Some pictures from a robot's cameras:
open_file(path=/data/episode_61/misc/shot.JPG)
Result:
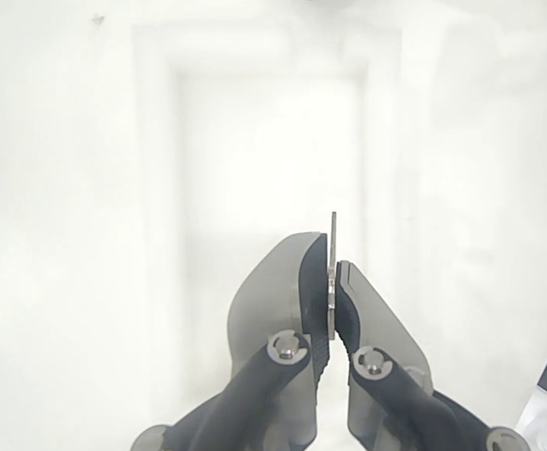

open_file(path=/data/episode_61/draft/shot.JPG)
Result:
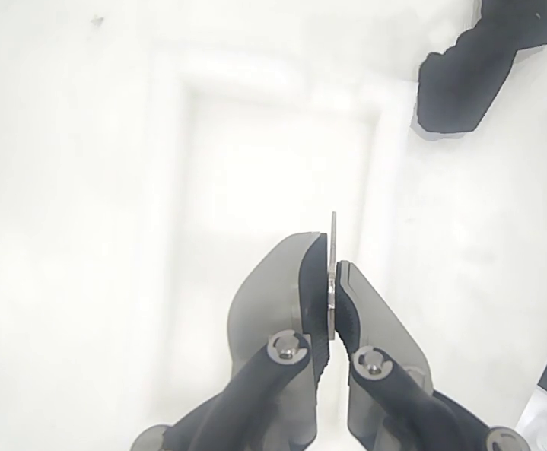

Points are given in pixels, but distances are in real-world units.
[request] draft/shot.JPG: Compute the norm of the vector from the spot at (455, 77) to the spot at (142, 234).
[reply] Just about 24.4 centimeters.
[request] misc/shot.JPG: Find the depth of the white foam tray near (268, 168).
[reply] Roughly 27.3 centimeters.
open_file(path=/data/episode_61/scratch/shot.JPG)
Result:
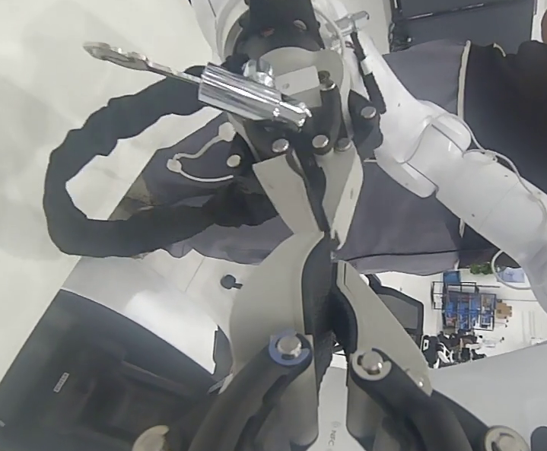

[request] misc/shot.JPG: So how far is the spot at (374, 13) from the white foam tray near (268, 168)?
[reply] Approximately 13.8 centimeters.
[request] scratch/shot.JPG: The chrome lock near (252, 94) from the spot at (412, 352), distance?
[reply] I'd say 12.7 centimeters.
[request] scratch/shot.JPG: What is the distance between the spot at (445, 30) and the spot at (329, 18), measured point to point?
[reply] Roughly 467.6 centimeters in a straight line.
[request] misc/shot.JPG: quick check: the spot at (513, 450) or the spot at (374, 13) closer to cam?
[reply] The spot at (513, 450) sits closer.
